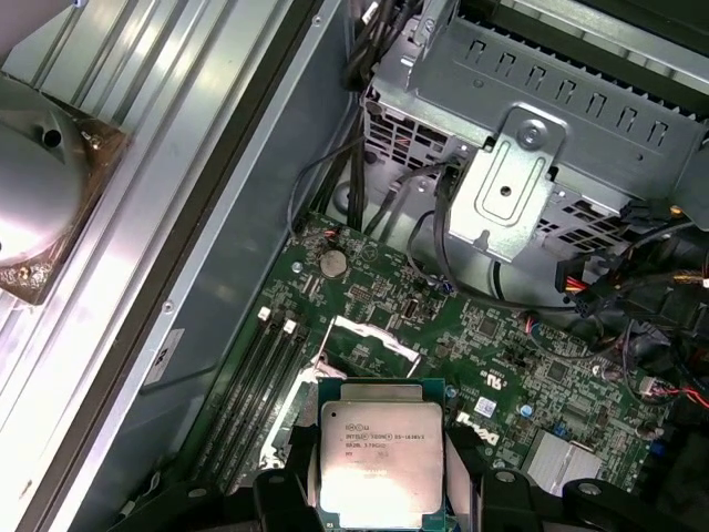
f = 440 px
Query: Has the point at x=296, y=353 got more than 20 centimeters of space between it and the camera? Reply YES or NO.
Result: YES
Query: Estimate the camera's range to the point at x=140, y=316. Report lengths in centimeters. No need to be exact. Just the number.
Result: 18
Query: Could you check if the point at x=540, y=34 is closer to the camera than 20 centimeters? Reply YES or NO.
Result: NO
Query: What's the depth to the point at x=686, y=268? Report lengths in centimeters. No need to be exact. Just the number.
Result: 24
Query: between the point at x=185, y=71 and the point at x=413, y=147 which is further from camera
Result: point at x=185, y=71
